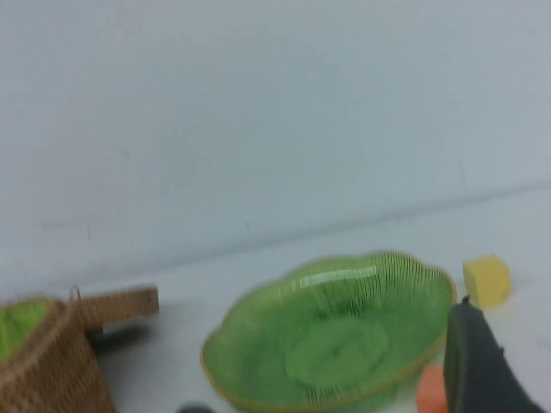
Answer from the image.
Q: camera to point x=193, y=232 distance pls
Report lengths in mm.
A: Roughly 906 mm
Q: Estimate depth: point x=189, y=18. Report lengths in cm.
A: Roughly 78.1 cm
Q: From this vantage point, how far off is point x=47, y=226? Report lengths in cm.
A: Roughly 94.9 cm
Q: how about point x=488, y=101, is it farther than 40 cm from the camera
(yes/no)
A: Yes
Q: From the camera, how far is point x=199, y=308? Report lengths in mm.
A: Roughly 697 mm
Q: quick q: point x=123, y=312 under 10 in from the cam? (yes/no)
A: No
